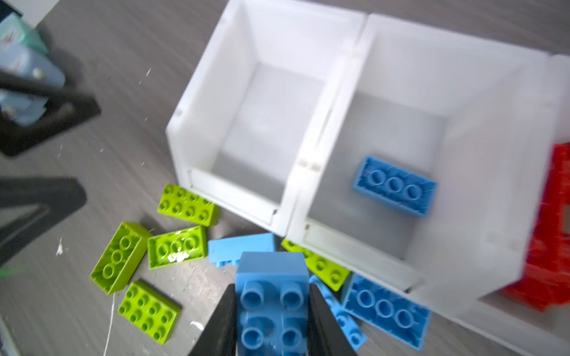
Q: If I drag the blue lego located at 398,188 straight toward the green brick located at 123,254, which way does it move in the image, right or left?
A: left
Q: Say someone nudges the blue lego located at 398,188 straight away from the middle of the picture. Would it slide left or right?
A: right
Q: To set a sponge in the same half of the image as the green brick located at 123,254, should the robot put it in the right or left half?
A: left
